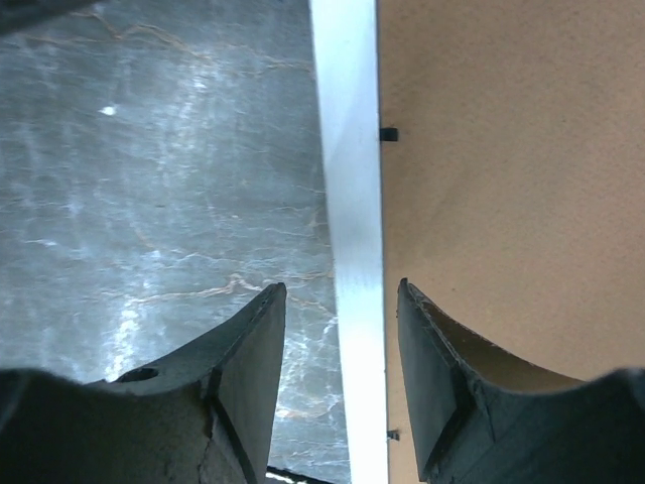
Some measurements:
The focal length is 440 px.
Q1. Estimate the distance from the camera to pixel (404,257). I need it in cm. Format: JSON
A1. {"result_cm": 16.5}

Q2. hey which is further back, pixel (507,193) or pixel (392,341)
Format: JSON
A2. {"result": "pixel (392,341)"}

Q3. Measure how far pixel (507,193) and pixel (577,359) are from each other. I need it in cm. Format: JSON
A3. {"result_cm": 8.7}

Q4. What's the depth of pixel (378,420) in this frame? I need it in cm. Format: JSON
A4. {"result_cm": 20.8}

